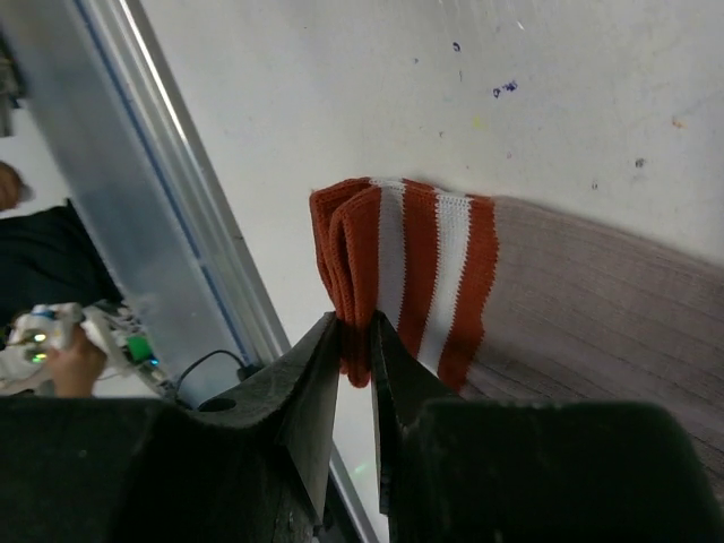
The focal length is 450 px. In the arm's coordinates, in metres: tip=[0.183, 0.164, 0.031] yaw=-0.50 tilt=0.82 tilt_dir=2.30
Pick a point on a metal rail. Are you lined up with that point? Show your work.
Metal rail: at (171, 192)
Going straight down, the gripper lands at: (401, 294)
Offset right in the image ≈ -0.205 m
Offset up in the image ≈ -0.029 m (as if seen from straight overhead; perspective puts the point's pixel above the landing spot)
Image right, in the arm's axes = (cos(yaw), sin(yaw)) = (cos(-0.50), sin(-0.50)) = (0.878, -0.479)
Image up, in the arm's axes = (-sin(yaw), cos(yaw)) = (0.479, 0.878)
Move = offset right × image right + offset up × image up = -0.205 × (0.878, -0.479) + (-0.029) × (0.479, 0.878) = (-0.194, 0.073) m
Goal = tip + move = (0.183, 0.164) + (-0.194, 0.073) = (-0.011, 0.237) m
Distance to move = √((-0.194)² + 0.073²) = 0.207 m
Lined up (within 0.02 m)? 0.207 ≥ 0.02, so no
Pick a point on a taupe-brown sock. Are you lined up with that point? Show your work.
Taupe-brown sock: at (588, 294)
Going straight down, the gripper lands at: (401, 294)
Offset right in the image ≈ 0.060 m
Offset up in the image ≈ 0.035 m
Image right, in the arm's axes = (cos(yaw), sin(yaw)) = (cos(-0.50), sin(-0.50)) = (0.878, -0.479)
Image up, in the arm's axes = (-sin(yaw), cos(yaw)) = (0.479, 0.878)
Move = offset right × image right + offset up × image up = 0.060 × (0.878, -0.479) + 0.035 × (0.479, 0.878) = (0.069, 0.002) m
Goal = tip + move = (0.183, 0.164) + (0.069, 0.002) = (0.252, 0.166) m
Distance to move = √(0.069² + 0.002²) = 0.069 m
Lined up (within 0.02 m)? 0.069 ≥ 0.02, so no
